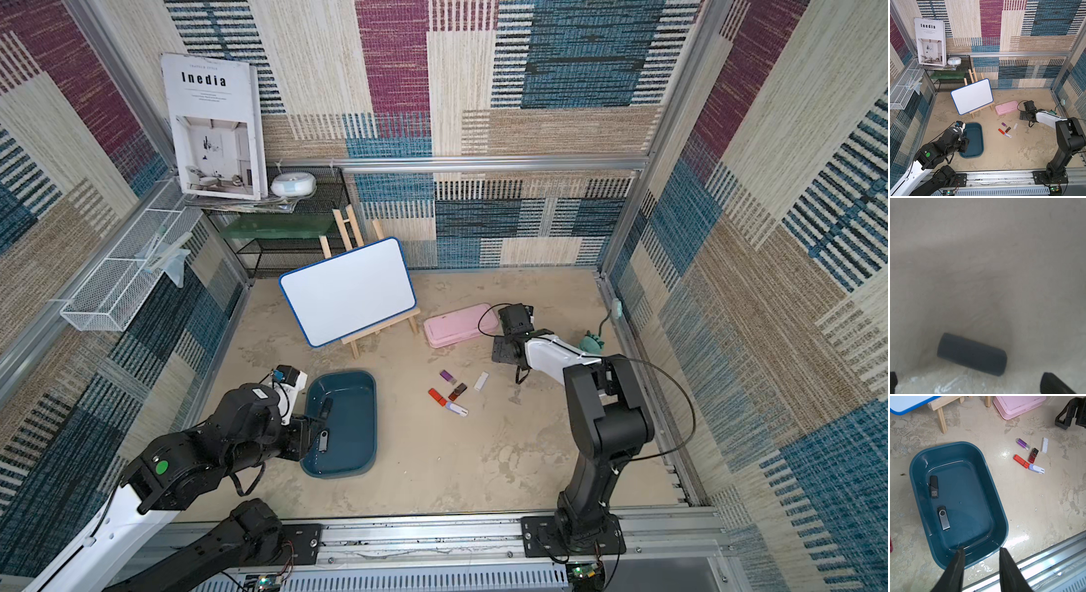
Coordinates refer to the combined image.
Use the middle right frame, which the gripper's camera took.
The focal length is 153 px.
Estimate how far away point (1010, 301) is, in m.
0.13
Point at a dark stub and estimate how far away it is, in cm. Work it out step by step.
Position in the image: (971, 357)
Endpoints: (938, 344), (1006, 364)
Size in pixels = √((1006 − 938)² + (364 − 344)²) = 71 px
Actual size ≈ 5.5 cm
Distance = focal length × actual size / size in pixels = 153 × 5.5 / 71 = 11.9 cm
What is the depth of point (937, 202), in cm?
13.4
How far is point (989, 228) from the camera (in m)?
0.14
